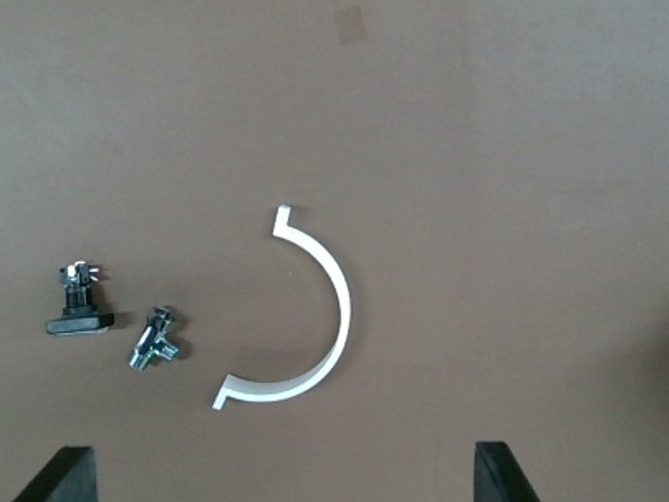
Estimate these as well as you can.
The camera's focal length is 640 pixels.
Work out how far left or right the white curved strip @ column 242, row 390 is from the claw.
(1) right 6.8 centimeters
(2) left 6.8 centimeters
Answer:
(2)
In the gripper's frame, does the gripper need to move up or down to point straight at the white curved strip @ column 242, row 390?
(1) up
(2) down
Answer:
(2)
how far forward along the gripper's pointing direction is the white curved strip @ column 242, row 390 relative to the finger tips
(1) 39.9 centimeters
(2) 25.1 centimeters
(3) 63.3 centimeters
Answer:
(1)
